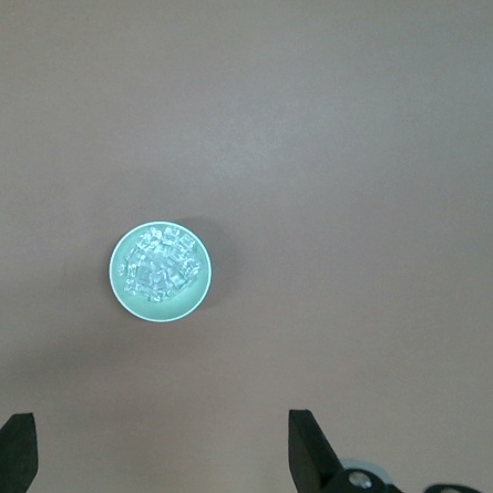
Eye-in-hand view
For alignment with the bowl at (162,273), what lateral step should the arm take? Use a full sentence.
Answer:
The left/right displacement of the bowl at (162,273) relative to the tool tip is 2.5 centimetres to the left.
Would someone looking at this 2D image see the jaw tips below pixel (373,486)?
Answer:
No.
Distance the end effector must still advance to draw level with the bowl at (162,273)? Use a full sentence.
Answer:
Looking down the gripper's axis, the fingertips are behind the bowl at (162,273) by 43.5 centimetres.
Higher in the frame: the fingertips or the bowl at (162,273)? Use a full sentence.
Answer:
In the frame, the bowl at (162,273) appears higher than the fingertips.
